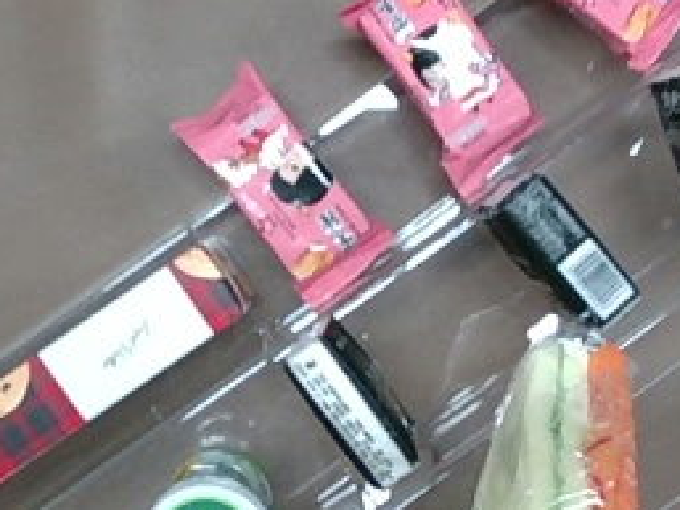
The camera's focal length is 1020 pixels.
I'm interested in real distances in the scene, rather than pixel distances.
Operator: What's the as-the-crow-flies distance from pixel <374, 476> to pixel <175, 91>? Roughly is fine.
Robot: That's roughly 264 millimetres.
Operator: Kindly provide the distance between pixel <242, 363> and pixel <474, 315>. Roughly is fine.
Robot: Around 138 millimetres.
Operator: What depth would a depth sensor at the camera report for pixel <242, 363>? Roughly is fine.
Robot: Estimated at 577 millimetres.
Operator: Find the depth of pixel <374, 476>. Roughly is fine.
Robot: I'd estimate 456 millimetres.
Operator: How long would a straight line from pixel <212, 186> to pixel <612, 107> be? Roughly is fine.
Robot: Close to 238 millimetres.
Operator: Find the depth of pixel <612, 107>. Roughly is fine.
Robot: Close to 599 millimetres.
